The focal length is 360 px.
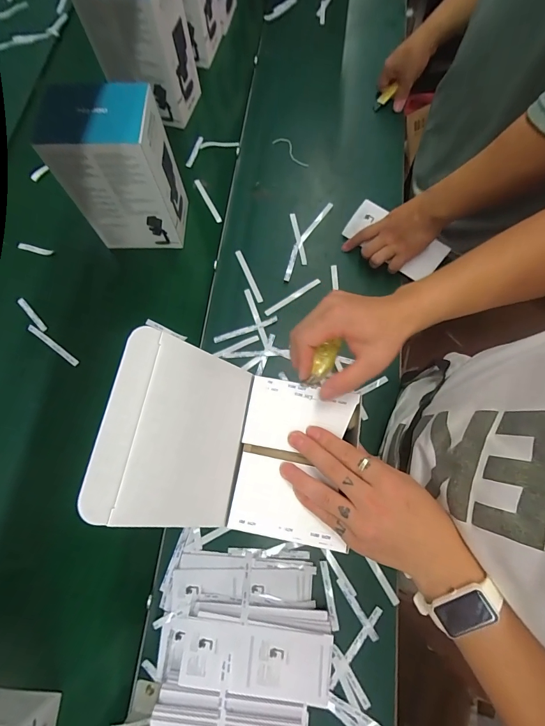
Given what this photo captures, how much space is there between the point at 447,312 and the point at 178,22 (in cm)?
76.4

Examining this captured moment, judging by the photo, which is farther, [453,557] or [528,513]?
[453,557]

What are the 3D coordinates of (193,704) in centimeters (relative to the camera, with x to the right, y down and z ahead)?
(-9.7, 41.8, 43.6)

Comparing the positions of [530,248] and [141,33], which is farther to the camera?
[141,33]

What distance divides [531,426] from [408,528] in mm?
123

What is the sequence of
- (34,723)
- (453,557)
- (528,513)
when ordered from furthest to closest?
(34,723) > (453,557) > (528,513)

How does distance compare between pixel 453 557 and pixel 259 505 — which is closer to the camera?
pixel 453 557

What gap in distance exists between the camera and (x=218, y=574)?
51.2 centimetres

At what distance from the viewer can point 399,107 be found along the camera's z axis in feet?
2.485

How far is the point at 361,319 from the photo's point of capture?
1.092ft

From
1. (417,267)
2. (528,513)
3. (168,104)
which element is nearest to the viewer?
(528,513)

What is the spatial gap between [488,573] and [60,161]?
691 mm

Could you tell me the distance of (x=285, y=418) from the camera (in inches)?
14.38

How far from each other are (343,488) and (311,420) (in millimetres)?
76

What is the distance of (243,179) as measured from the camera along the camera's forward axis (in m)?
0.738

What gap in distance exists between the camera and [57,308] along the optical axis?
0.659 m

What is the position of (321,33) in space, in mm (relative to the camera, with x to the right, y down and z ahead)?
(134, -895, 968)

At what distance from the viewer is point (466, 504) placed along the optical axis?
295mm

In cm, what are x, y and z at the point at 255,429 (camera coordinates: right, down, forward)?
(-1.7, 6.7, 36.1)

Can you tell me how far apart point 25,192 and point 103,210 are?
28.9 cm

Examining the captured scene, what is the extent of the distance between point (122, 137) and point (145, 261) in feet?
0.661

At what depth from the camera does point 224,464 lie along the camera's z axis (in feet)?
1.102

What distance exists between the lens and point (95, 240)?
694 millimetres
